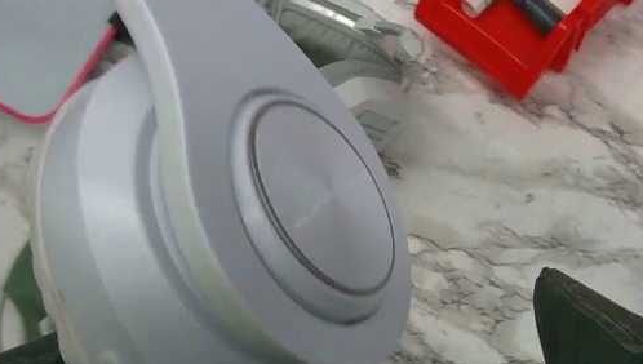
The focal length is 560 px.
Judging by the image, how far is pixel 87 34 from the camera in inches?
20.89

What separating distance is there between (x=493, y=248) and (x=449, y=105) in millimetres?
128

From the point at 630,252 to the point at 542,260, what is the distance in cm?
6.6

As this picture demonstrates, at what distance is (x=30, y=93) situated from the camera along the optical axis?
1.690 feet

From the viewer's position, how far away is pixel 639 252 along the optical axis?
39.3 centimetres

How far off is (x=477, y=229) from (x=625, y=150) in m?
0.135

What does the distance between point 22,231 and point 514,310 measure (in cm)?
42.3

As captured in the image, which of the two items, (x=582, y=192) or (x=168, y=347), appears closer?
(x=168, y=347)

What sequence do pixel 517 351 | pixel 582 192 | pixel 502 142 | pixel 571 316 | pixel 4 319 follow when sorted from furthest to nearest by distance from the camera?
pixel 4 319, pixel 502 142, pixel 582 192, pixel 517 351, pixel 571 316

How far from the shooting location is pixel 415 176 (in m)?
0.453

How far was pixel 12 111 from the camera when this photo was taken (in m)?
0.512

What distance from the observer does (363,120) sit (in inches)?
15.28

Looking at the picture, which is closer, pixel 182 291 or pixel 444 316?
pixel 182 291

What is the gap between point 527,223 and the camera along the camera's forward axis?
420 millimetres

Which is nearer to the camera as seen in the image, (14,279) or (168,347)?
(168,347)

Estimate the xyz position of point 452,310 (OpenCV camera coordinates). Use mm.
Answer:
(99, 97, 411)

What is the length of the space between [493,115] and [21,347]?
416 mm

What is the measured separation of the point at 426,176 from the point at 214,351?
1.248 ft

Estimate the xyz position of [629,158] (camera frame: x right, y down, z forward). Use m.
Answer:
(0.244, -0.020, 0.418)

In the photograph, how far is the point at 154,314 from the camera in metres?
0.083

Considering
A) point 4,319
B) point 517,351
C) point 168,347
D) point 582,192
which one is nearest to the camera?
point 168,347

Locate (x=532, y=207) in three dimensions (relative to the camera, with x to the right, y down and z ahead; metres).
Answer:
(0.166, 0.020, 0.423)

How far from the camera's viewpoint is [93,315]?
0.084 meters
